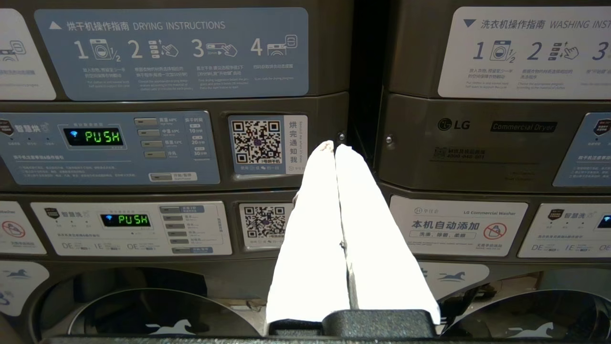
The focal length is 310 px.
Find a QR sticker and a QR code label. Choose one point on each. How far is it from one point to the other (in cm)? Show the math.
QR sticker: pixel (258, 134), depth: about 40.7 cm
QR code label: pixel (264, 216), depth: about 47.6 cm
Difference across the image: about 11.6 cm
Depth difference = 47.6 - 40.7 = 6.9 cm
Straight-line distance = sqrt(difference across the image^2 + depth difference^2) = sqrt(11.6^2 + 6.9^2) = 13.5 cm
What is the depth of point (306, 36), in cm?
34.9
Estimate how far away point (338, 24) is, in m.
0.356
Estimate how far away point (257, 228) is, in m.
0.488
